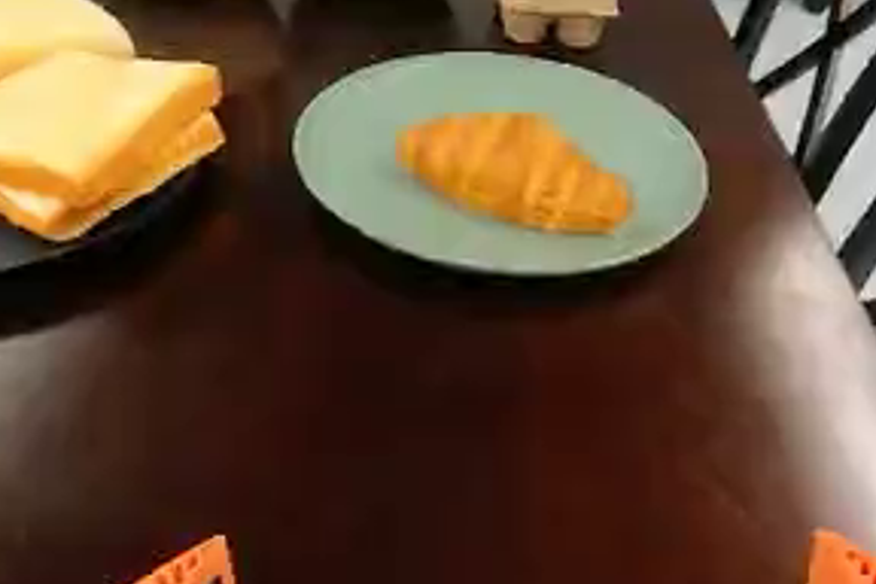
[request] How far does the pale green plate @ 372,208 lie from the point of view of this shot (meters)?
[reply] 0.404
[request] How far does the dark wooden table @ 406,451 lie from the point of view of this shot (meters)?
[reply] 0.304
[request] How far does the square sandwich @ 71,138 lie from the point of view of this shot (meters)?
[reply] 0.351
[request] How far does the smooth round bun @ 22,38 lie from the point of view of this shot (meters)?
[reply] 0.406
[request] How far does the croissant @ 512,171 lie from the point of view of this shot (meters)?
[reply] 0.401
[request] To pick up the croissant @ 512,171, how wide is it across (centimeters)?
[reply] 6.5
